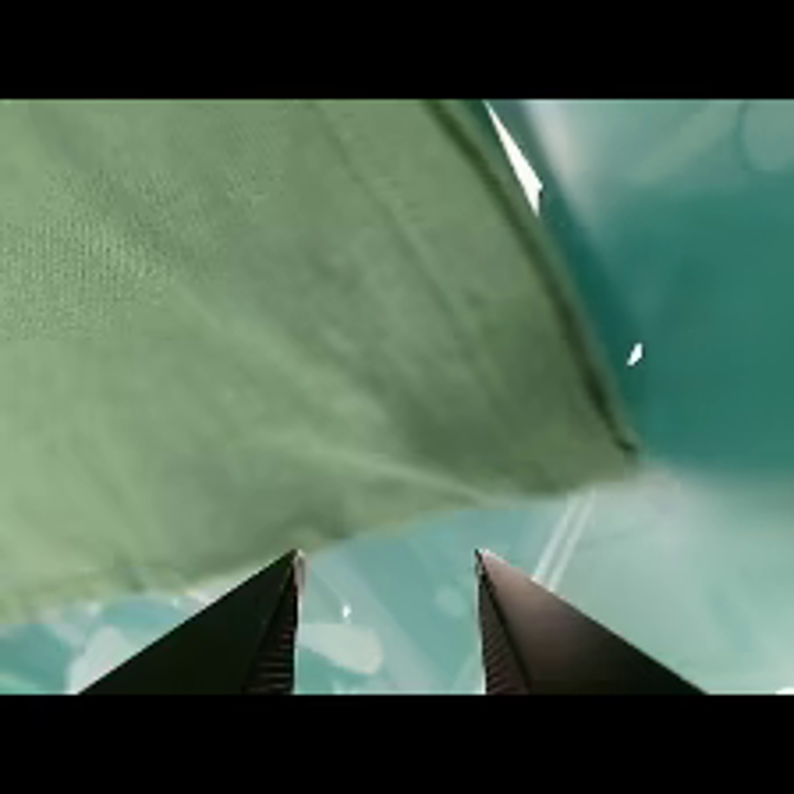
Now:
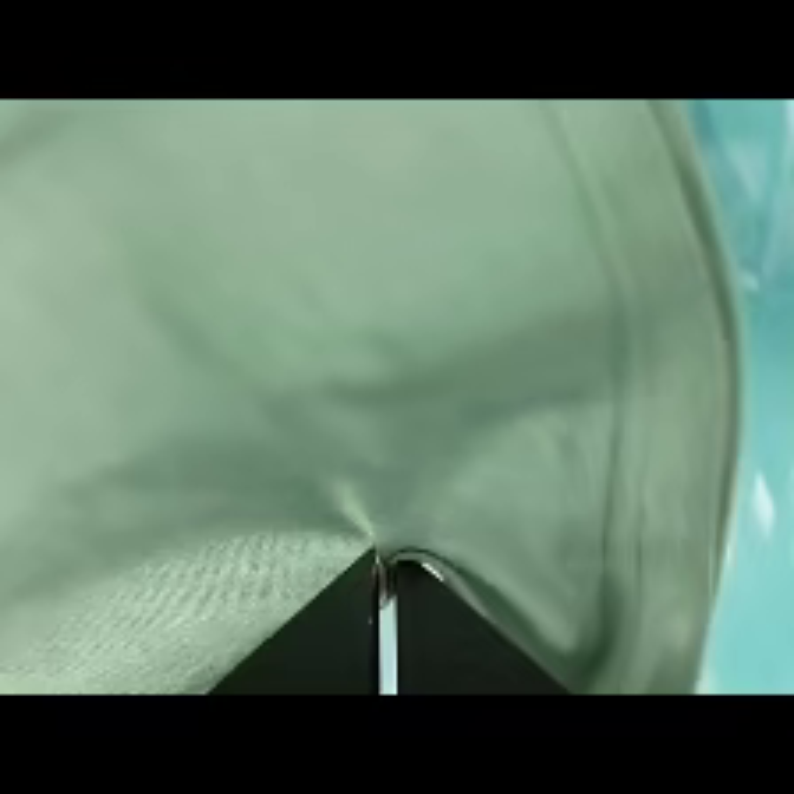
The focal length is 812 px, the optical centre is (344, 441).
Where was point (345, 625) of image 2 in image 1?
on the gripper
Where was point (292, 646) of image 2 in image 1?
on the gripper
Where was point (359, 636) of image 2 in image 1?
on the gripper
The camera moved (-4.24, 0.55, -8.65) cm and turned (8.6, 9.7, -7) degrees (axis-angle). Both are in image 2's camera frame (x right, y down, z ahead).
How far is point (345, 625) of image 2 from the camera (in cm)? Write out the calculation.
In image 1: it moves with the camera, so can't triangulate
Depth by eye ≈ 15.1 cm
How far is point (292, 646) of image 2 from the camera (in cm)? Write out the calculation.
In image 1: it moves with the camera, so can't triangulate
Depth by eye ≈ 14.3 cm
